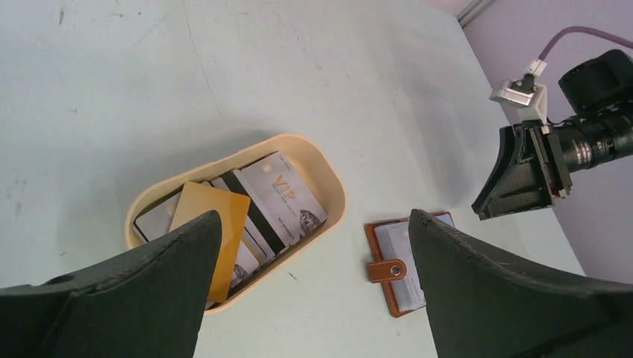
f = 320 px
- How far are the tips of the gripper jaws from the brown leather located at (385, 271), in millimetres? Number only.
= 211
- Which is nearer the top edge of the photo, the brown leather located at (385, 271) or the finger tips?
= the finger tips
